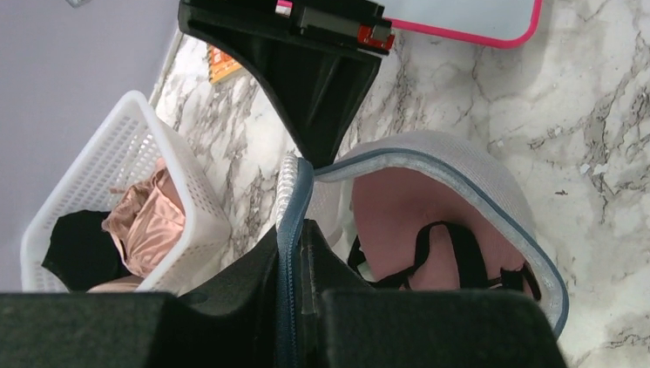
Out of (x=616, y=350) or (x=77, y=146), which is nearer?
(x=616, y=350)

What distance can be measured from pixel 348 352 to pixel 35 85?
2.238ft

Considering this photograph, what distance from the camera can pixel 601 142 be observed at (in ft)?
1.016

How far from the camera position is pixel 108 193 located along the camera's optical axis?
58.7 centimetres

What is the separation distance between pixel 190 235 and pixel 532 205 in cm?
32.2

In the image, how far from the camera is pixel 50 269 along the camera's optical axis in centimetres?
57.1

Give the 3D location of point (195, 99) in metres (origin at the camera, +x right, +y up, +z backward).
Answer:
(-0.207, 0.134, -0.593)

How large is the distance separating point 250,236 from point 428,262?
0.816 ft

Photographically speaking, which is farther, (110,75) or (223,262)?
(110,75)

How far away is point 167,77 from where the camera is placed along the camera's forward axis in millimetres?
650

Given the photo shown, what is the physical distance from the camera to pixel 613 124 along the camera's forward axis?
1.010 feet

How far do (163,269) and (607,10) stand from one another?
1.579ft

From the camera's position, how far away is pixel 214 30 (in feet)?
0.544

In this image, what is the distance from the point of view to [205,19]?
158mm

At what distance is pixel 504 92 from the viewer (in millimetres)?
355

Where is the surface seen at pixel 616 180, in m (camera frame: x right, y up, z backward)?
(0.227, 0.002, -0.300)

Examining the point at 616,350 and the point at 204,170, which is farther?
the point at 204,170
